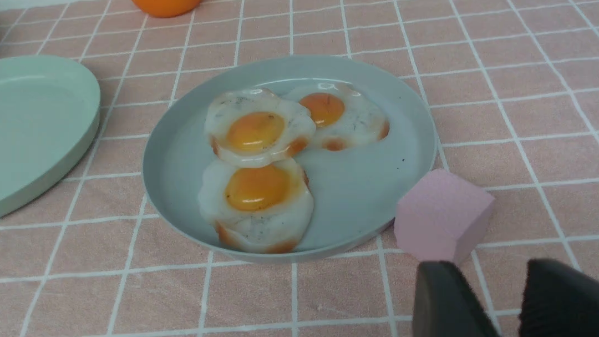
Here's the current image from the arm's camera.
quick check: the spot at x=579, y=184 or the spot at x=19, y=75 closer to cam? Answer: The spot at x=579, y=184
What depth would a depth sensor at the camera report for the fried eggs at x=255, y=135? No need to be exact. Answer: 33 centimetres
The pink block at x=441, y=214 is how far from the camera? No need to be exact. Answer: 25 centimetres
